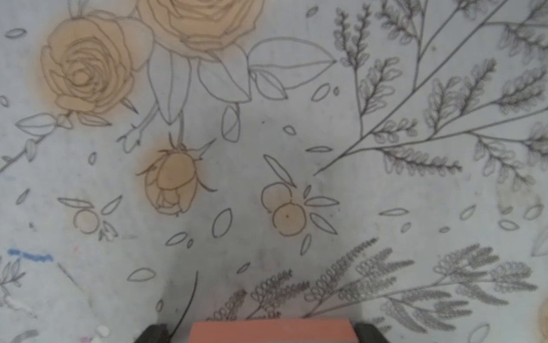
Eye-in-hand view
The surface at (58, 178) appears at a camera distance of 9 cm.
The surface at (451, 167) appears at a camera distance of 10 cm.
The surface at (212, 123) appears at a camera distance of 9 cm.
The surface at (373, 99) appears at a camera distance of 9 cm.
The surface at (347, 83) appears at a camera distance of 9 cm.
The surface at (163, 331) appears at a camera distance of 9 cm.
Seen from the camera, the surface at (425, 283) lies at a depth of 10 cm.
